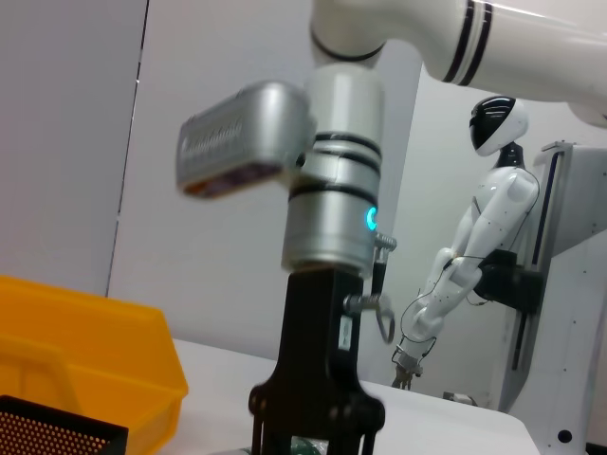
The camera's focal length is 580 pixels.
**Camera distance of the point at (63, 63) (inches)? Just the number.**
27.9

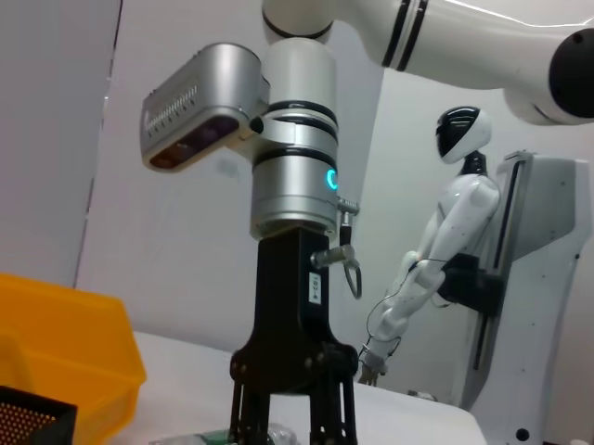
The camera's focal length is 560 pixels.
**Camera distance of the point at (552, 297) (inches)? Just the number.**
75.9

